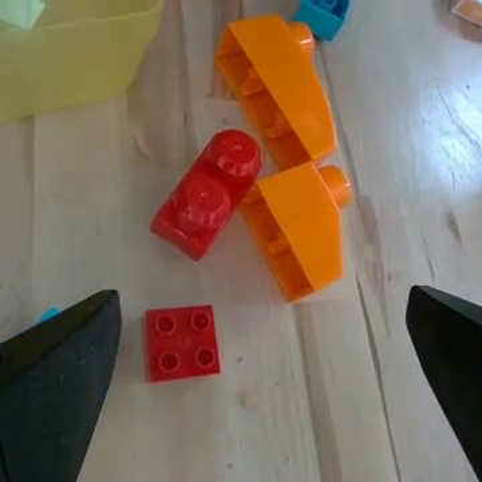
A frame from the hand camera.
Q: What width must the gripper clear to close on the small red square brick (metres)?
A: Around 0.032 m.
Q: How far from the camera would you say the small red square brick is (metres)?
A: Around 0.197 m.
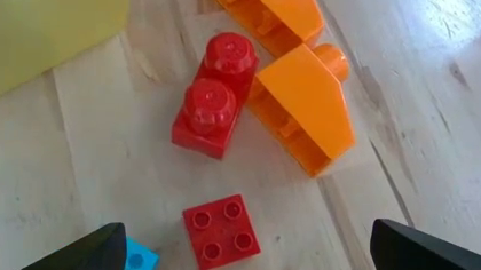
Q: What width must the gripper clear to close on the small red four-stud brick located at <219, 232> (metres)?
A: Around 0.031 m.
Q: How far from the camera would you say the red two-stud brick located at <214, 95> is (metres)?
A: Around 0.189 m.
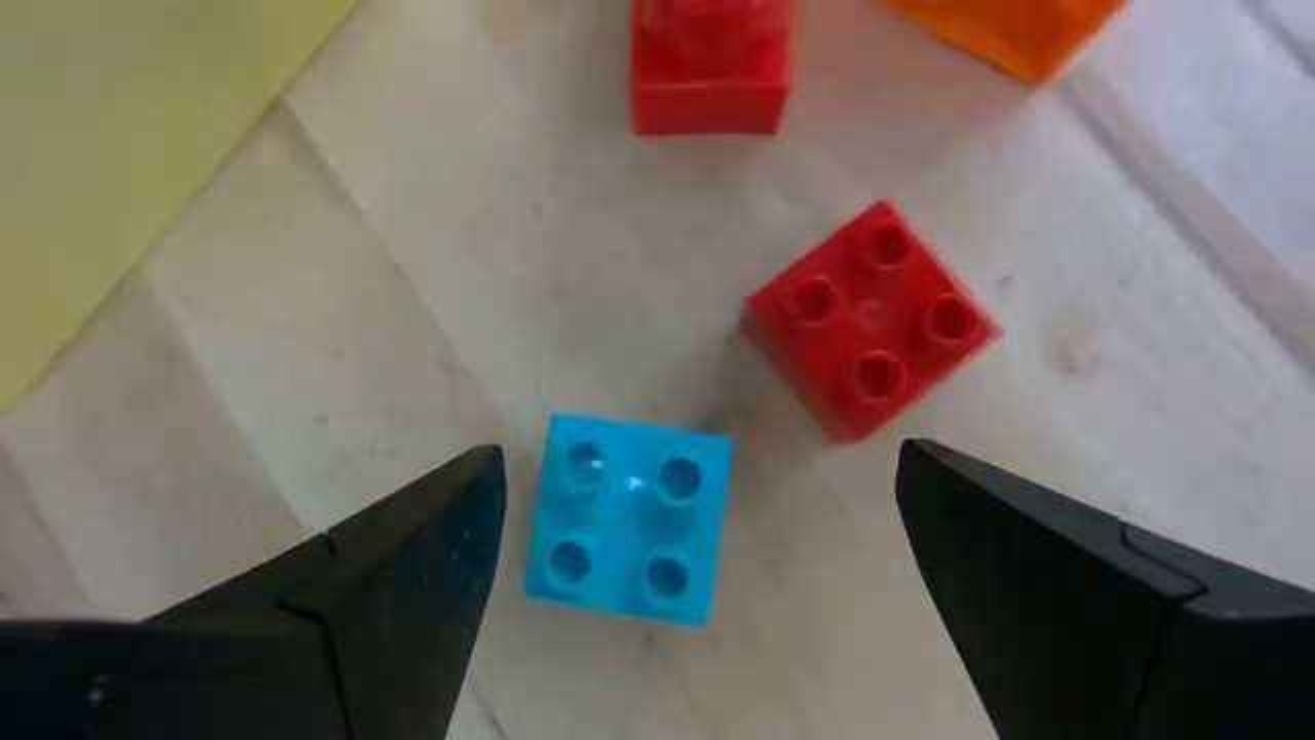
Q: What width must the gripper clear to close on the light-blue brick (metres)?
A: Around 0.031 m.
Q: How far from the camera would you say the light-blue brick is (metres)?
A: Around 0.110 m.
